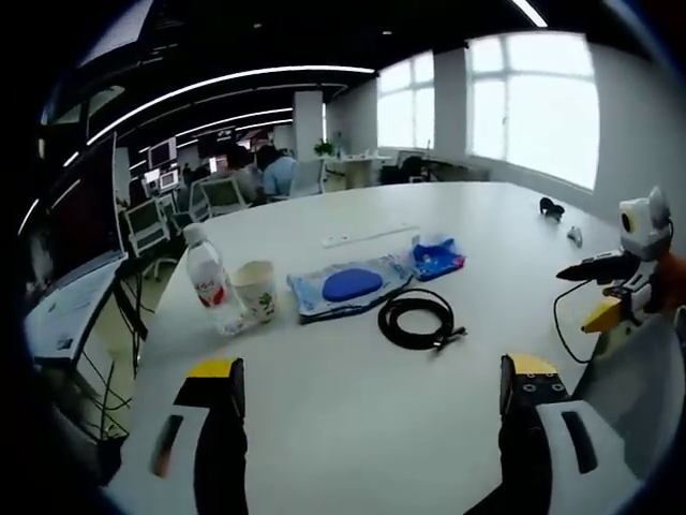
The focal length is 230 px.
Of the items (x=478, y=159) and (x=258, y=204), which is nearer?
(x=258, y=204)

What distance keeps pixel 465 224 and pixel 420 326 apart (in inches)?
19.39

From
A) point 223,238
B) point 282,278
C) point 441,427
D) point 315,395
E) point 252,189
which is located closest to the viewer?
point 441,427

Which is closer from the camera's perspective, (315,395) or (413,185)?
(315,395)

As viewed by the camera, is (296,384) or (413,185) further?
(413,185)

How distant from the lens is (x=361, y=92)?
4.151 m

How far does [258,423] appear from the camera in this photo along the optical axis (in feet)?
0.622

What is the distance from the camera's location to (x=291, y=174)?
1.876 meters

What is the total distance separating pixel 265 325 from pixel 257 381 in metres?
0.106

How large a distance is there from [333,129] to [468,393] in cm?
698.0

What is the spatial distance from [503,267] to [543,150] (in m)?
2.340

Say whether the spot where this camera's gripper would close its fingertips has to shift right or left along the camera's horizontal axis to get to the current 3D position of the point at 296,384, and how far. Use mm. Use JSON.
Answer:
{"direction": "left", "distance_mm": 82}

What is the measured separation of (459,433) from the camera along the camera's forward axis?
177 mm

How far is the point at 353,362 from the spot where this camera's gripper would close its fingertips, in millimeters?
168

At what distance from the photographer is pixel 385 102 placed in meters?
3.666

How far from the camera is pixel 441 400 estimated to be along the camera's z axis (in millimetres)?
217

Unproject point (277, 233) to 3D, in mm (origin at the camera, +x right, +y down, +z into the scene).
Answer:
(-272, -97, 659)

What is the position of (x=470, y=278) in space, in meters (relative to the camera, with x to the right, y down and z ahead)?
(0.213, 0.027, 0.430)

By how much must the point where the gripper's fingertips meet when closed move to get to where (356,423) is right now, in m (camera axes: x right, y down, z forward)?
(-0.007, 0.118, 0.076)

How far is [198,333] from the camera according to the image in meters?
0.300

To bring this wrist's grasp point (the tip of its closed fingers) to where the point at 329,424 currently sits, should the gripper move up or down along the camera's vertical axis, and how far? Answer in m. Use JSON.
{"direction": "down", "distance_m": 0.120}

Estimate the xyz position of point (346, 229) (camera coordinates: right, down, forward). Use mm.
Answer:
(-55, -106, 665)

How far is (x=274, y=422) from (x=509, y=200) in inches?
54.10

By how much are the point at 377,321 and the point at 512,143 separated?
2.788 m

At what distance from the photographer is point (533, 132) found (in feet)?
5.453

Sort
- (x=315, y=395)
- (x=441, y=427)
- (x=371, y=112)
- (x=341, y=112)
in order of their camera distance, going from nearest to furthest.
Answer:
(x=441, y=427)
(x=315, y=395)
(x=371, y=112)
(x=341, y=112)

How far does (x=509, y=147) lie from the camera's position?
202.3cm
